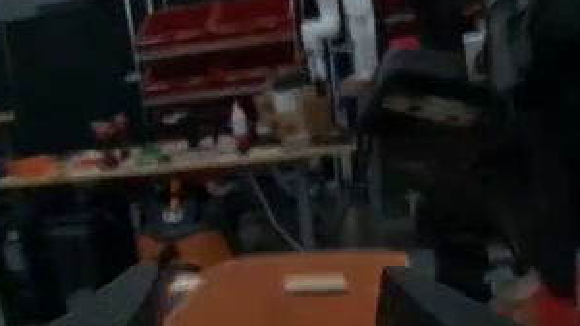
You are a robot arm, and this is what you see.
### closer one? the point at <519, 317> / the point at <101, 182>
the point at <519, 317>

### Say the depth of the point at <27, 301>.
9.5 ft

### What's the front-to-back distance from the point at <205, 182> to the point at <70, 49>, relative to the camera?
2.9 ft

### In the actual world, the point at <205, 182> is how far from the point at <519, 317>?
9.2 ft

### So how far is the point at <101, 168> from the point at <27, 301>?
2.4 ft

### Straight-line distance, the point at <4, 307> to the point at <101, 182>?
2.6 ft

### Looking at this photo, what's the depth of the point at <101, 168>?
9.7 ft

